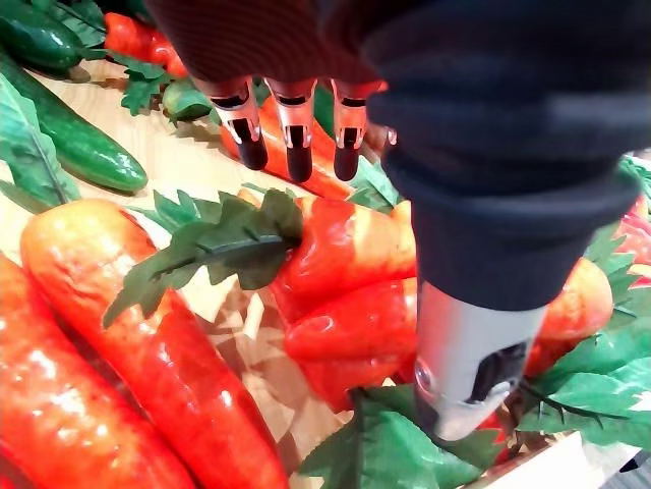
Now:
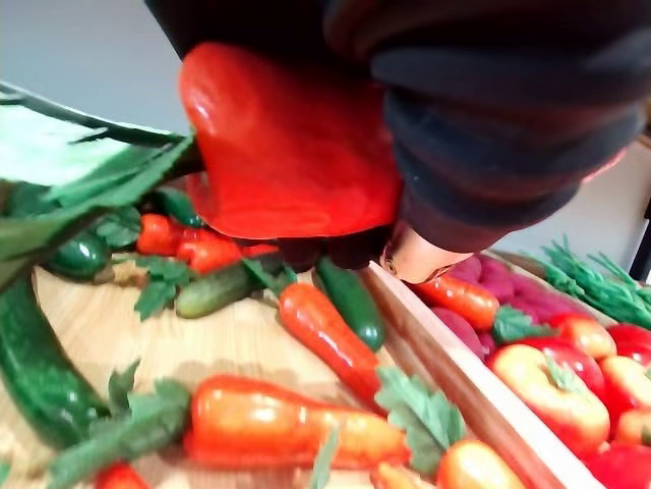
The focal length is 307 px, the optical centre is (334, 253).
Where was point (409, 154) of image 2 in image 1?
on the gripper
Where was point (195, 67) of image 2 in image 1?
moved
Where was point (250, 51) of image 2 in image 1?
moved
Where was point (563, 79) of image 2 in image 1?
on the gripper
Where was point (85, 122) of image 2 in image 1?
out of view
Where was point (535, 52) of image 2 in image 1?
on the gripper
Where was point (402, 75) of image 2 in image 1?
on the gripper
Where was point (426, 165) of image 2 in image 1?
on the gripper
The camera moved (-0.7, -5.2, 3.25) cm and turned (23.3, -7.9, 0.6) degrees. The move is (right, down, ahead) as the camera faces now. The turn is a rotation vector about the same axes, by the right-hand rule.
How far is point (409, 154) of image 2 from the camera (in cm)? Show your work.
Same point in image 1: it moves with the camera, so can't triangulate
Estimated depth ≈ 6.7 cm
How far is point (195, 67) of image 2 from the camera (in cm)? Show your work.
Same point in image 1: it moved, so can't triangulate
Estimated depth ≈ 7.0 cm
